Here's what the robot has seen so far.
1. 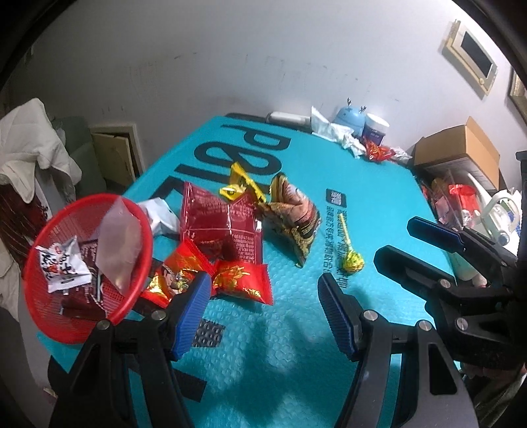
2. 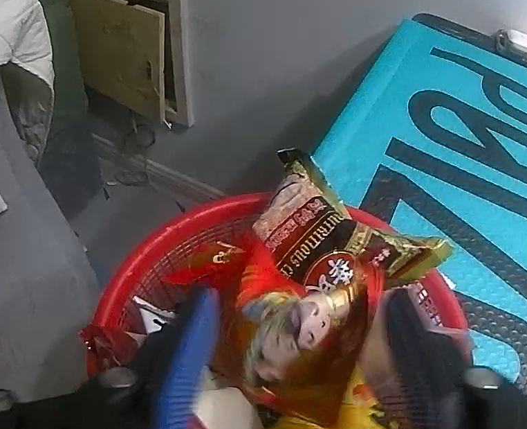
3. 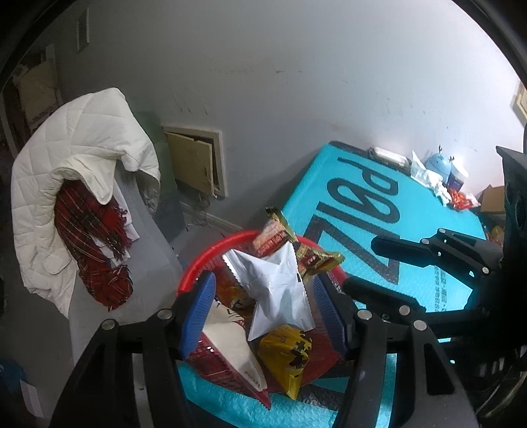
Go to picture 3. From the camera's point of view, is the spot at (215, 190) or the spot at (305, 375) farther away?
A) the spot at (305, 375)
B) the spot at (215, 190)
B)

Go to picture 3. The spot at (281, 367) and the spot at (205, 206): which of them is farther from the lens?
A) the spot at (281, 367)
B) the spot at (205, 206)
B)

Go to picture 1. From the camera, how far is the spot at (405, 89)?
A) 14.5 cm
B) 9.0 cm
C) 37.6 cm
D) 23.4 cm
C)

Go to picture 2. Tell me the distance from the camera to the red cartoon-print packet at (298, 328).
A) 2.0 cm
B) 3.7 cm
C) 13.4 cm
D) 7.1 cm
C)

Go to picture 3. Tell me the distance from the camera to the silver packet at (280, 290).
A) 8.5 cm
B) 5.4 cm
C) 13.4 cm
C)

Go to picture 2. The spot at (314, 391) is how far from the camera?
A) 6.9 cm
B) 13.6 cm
B)

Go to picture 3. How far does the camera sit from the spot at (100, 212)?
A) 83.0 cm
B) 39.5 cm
B)

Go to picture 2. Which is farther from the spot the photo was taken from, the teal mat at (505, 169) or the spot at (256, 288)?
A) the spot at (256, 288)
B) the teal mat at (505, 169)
B)

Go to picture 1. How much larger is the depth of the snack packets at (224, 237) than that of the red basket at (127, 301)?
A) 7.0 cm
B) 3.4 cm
A)

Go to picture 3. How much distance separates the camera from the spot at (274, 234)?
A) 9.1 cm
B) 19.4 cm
B)

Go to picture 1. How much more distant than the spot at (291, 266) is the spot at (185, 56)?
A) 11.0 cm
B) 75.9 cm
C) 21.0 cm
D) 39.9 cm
C)

